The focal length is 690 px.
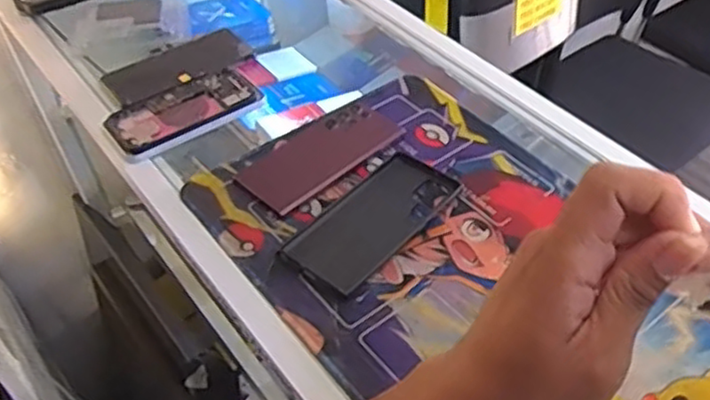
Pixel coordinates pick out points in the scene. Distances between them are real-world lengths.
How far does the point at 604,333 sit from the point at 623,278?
2.4 centimetres

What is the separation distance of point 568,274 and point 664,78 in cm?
162.7

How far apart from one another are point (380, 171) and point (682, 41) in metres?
1.61

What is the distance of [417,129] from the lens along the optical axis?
70.7cm

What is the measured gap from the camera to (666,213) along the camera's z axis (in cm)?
26.5

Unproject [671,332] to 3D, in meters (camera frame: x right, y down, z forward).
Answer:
(0.249, 0.104, 0.521)

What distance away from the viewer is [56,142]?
1.08 meters

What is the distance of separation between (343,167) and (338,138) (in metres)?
0.04

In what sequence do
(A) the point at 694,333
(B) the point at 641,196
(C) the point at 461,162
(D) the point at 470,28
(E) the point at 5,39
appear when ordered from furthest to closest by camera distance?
(D) the point at 470,28
(E) the point at 5,39
(C) the point at 461,162
(A) the point at 694,333
(B) the point at 641,196

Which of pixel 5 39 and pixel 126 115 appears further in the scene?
pixel 5 39

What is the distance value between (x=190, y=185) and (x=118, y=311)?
56.7cm

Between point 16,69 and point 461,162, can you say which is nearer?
point 461,162

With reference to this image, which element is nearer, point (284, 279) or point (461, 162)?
point (284, 279)

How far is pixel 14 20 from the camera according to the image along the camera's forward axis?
3.167ft

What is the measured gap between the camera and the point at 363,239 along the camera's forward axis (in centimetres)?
59.6

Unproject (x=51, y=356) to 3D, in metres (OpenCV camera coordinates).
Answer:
(-0.556, 0.289, 1.311)

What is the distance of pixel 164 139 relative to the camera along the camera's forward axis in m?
0.70

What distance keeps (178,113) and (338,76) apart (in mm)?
471

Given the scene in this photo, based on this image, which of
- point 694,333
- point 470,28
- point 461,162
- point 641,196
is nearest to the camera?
point 641,196

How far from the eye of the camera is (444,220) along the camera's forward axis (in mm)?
618

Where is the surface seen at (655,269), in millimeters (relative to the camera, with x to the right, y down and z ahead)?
(120, 28, 266)

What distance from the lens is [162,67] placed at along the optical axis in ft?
2.61

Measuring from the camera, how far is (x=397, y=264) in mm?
584
